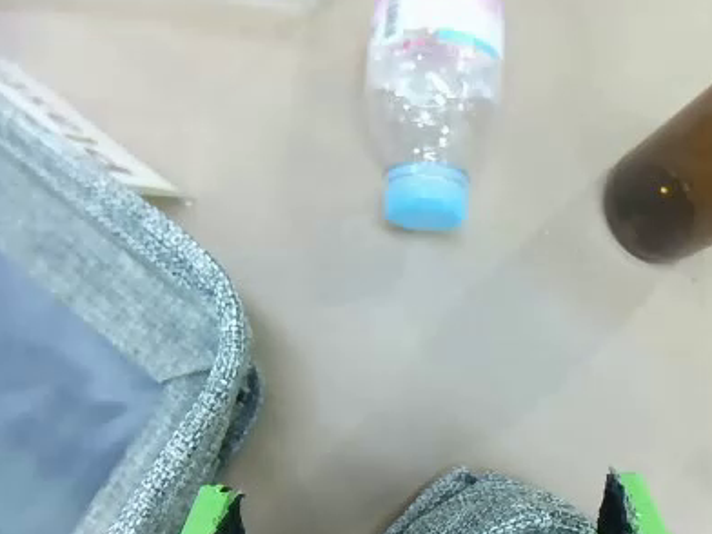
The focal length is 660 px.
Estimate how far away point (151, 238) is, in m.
0.17
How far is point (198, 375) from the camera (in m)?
0.24
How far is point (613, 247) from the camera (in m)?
0.29
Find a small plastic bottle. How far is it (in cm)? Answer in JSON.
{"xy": [438, 73], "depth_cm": 23.8}
